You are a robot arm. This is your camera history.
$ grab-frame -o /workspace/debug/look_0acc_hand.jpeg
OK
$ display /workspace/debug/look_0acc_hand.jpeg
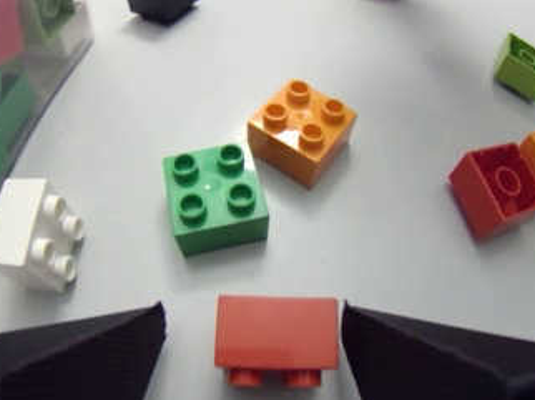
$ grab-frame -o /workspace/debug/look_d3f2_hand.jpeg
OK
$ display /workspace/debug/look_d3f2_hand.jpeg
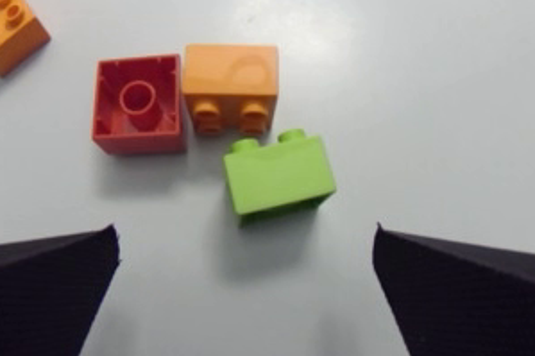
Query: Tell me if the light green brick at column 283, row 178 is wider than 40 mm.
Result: No
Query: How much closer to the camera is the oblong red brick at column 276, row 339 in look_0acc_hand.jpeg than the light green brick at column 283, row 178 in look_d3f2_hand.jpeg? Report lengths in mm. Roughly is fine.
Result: 30 mm
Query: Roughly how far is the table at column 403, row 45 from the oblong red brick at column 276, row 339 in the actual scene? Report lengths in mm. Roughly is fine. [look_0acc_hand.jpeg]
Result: 182 mm
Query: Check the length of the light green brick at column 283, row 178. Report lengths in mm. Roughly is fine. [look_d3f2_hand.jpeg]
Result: 33 mm
